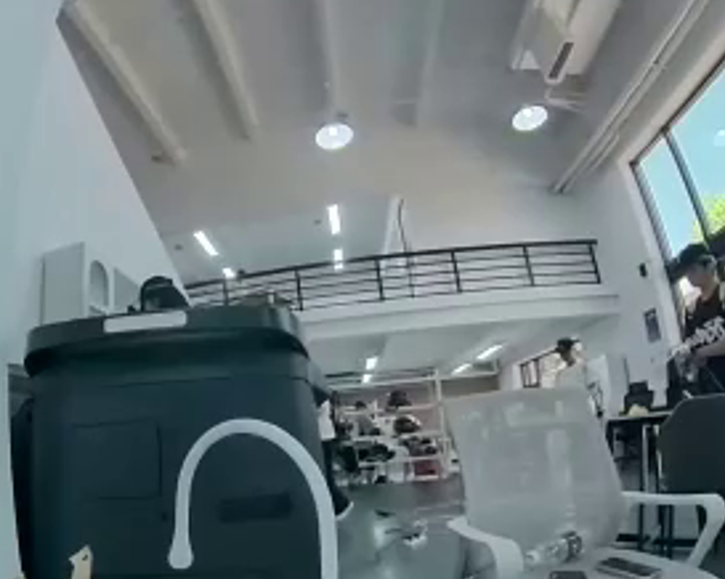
What distance is the surface at <67, 78> from the camera at? Roughly is fine. That's 2.3 m.
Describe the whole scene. A large dark bin with a lid stands at the left, with a curved white shape in front of it, and a light mesh-backed chair with white arms is at the right. Behind them is a bright, high-ceilinged room with a black-railed balcony, hanging lights and shelves full of items. A person in dark clothing and a cap stands by the tall window at the right, and another in a light top is farther back.
From where this photo was taken, how far away is the point located at <171, 423>? Roughly is fine. The point located at <171, 423> sits about 0.5 m away.
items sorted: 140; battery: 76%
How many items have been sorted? 140 items have been sorted.
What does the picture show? It shows a tilted view of a bright, high-ceilinged workspace with a large dark bin, a light mesh-backed chair, a railed balcony and people in the background.
